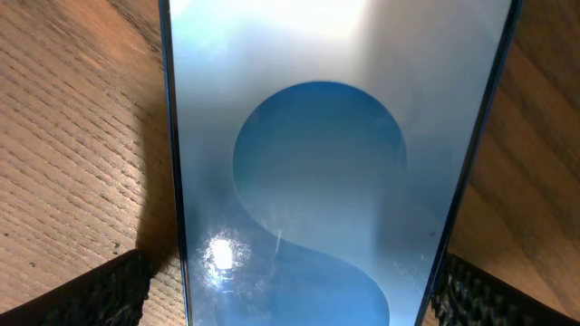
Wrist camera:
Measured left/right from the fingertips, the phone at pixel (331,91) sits 10mm to the right.
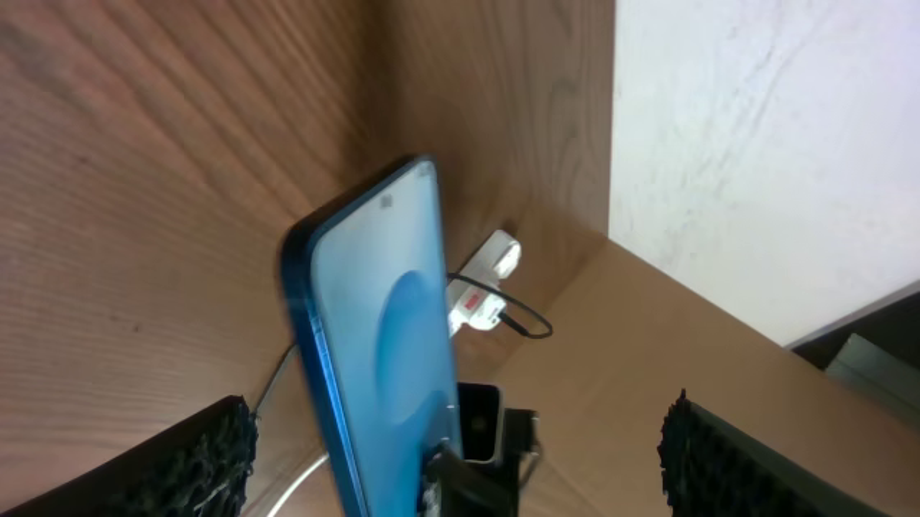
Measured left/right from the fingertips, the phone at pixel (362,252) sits 24mm to the left.
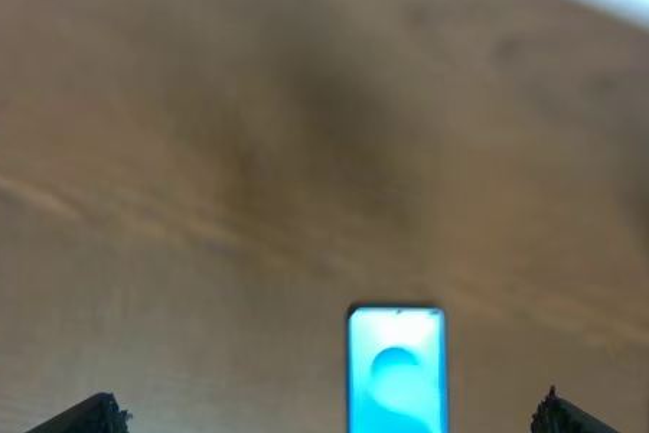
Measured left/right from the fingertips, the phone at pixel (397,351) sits 48mm to the right.
